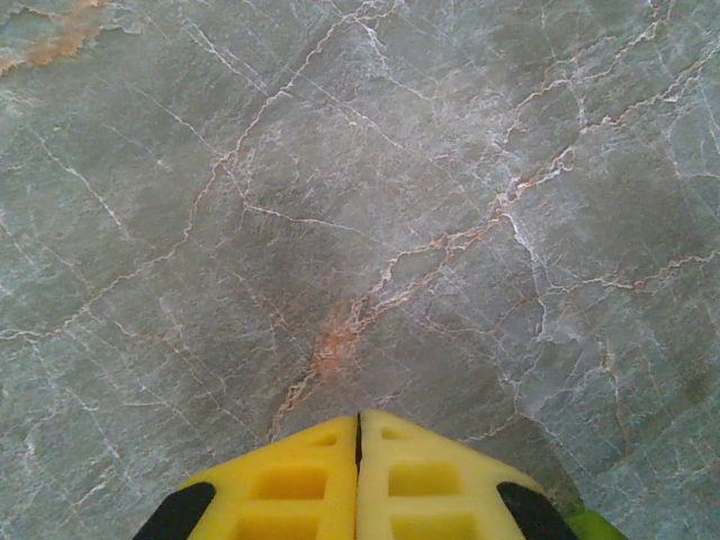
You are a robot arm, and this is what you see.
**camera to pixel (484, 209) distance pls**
12.4 cm.

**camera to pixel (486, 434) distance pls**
13.2 cm.

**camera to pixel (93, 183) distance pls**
10.7 cm.

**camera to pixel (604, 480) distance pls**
14.0 cm.

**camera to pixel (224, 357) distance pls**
11.7 cm.

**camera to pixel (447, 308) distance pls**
12.5 cm.

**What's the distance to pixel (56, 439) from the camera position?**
11.2 cm.

